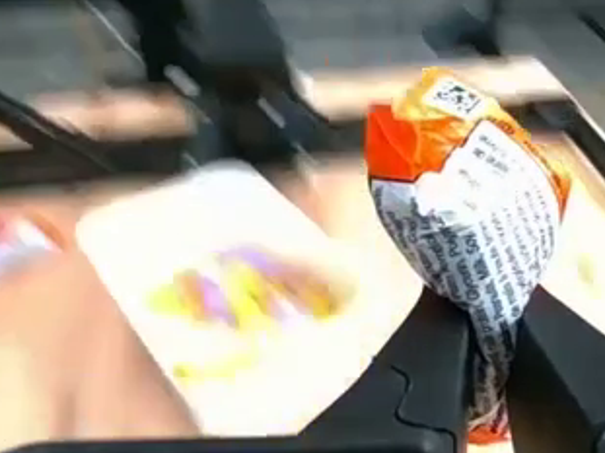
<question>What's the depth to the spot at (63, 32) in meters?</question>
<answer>Approx. 3.04 m</answer>
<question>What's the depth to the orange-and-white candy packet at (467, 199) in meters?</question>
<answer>Approx. 0.09 m</answer>
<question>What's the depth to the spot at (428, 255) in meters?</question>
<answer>Approx. 0.09 m</answer>
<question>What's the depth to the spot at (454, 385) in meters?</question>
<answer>Approx. 0.07 m</answer>
